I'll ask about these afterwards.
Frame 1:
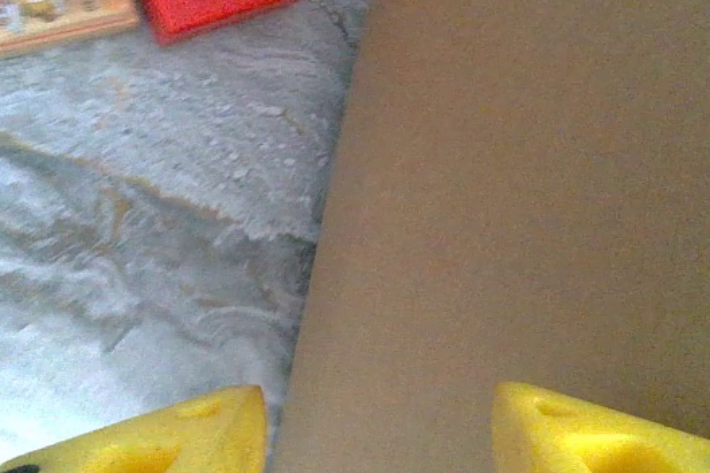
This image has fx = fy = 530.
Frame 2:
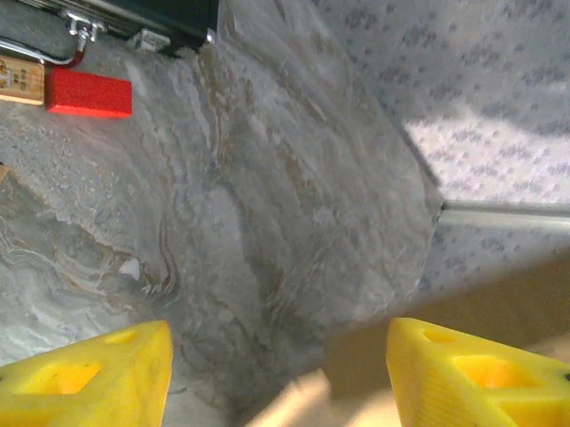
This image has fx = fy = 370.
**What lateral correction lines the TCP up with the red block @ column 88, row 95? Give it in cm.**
15.0 centimeters left.

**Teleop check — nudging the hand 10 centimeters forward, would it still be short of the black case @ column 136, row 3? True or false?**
True.

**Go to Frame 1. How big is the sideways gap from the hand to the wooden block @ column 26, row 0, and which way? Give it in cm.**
11.2 centimeters left.

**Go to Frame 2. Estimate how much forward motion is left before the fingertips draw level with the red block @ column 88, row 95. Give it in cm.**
22.8 centimeters.

